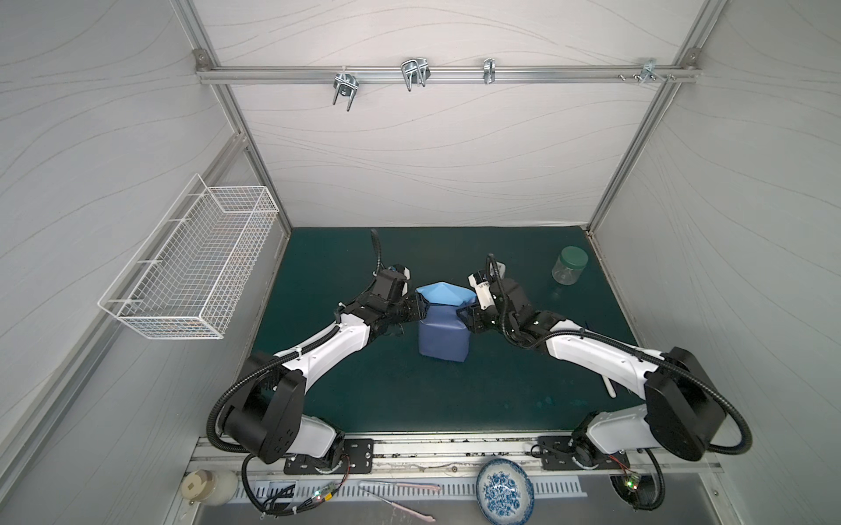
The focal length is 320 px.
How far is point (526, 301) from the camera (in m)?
0.67
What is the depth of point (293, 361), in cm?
46.9
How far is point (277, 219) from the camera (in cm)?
120.3
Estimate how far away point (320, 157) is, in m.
1.03
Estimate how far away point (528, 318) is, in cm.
66.7
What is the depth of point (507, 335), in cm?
66.2
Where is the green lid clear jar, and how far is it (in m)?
(568, 269), 1.027 m
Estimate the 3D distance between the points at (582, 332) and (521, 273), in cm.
54.7
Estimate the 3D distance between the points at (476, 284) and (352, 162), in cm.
59.7
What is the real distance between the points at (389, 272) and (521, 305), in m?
0.29
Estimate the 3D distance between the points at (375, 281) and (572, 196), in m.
0.85
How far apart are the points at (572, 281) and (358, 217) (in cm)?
80.7
